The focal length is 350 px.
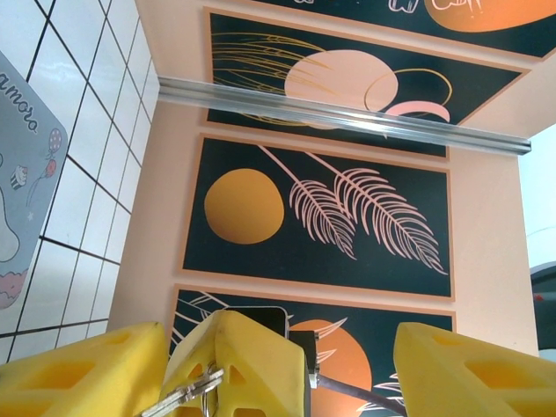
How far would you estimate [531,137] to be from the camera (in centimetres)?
92.5

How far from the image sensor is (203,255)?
0.743m

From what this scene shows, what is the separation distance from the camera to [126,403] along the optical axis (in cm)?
7.1

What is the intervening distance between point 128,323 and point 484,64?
2.847 feet

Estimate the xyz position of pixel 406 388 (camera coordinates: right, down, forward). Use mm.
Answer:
(32, 45, 87)

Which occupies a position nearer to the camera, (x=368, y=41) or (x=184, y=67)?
(x=368, y=41)

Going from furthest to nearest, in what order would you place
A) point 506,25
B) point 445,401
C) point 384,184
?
point 384,184
point 506,25
point 445,401

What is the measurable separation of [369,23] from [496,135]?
0.530 metres

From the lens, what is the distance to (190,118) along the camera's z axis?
0.821 meters

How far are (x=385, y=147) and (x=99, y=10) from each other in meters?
0.672

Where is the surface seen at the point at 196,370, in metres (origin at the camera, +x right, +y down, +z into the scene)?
(-0.024, 0.048, 0.103)

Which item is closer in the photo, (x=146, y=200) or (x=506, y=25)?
(x=506, y=25)

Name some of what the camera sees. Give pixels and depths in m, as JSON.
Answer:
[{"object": "thin silver key", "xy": [182, 395], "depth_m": 0.094}]

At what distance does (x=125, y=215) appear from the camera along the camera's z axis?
0.652m

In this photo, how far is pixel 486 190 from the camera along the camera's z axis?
2.975ft

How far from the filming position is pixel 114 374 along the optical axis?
6.6cm

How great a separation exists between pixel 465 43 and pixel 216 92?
52.4 cm

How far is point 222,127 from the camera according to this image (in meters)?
0.829
